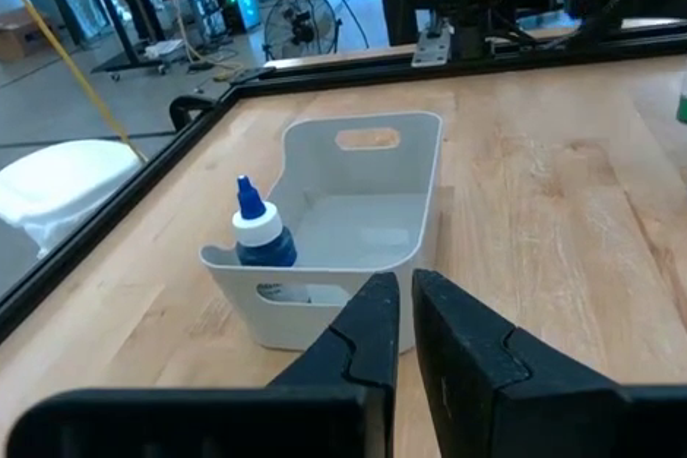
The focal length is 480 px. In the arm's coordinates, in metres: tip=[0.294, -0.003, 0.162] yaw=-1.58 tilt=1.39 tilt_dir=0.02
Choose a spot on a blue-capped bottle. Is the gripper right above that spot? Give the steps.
Blue-capped bottle: at (266, 248)
Where the gripper would land: below the image
Offset right in the image: about -0.076 m
Offset up in the image: about 0.141 m
Image right, in the arm's axes = (cos(yaw), sin(yaw)) = (cos(-1.58), sin(-1.58)) = (-0.009, -1.000)
Image up, in the arm's axes = (-sin(yaw), cos(yaw)) = (1.000, -0.009)
Move = offset right * image right + offset up * image up = -0.076 * (-0.009, -1.000) + 0.141 * (1.000, -0.009) = (0.142, 0.075) m
Goal = tip + move = (0.294, -0.003) + (0.142, 0.075) = (0.436, 0.072) m
Length of the move = sqrt(0.142^2 + 0.075^2) = 0.161 m
Lined up (within 0.02 m)? 0.161 >= 0.02, so no
